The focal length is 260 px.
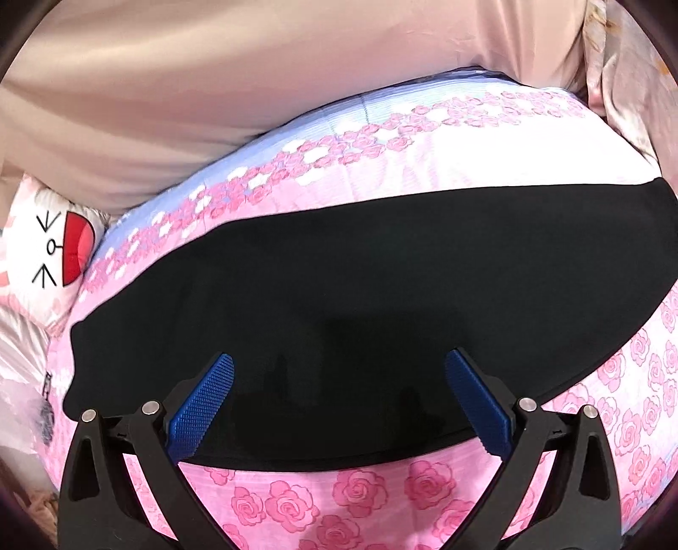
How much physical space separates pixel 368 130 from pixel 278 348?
1.055 feet

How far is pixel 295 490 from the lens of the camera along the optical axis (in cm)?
12.2

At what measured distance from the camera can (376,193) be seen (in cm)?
25.1

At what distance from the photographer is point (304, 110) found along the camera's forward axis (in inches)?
15.18

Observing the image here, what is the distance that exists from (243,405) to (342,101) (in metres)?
0.470

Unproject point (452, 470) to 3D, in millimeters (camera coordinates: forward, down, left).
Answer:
(106, 111, -65)

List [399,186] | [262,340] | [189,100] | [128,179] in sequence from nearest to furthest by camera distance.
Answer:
[262,340] < [399,186] < [189,100] < [128,179]

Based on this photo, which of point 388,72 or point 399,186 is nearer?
point 399,186

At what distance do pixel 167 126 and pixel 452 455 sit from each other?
540 mm

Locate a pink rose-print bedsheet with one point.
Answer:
(359, 499)

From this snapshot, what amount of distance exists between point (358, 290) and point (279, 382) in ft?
0.274

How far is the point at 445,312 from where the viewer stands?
15.6 cm

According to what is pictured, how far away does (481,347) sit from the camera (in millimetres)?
137

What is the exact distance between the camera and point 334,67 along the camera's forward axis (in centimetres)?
29.6

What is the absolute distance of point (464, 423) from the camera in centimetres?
11.6

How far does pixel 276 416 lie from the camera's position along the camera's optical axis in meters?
0.148

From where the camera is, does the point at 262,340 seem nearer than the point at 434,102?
Yes

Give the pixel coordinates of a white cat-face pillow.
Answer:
(54,249)

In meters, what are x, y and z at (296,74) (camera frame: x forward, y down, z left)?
(0.293, -0.292, 0.060)
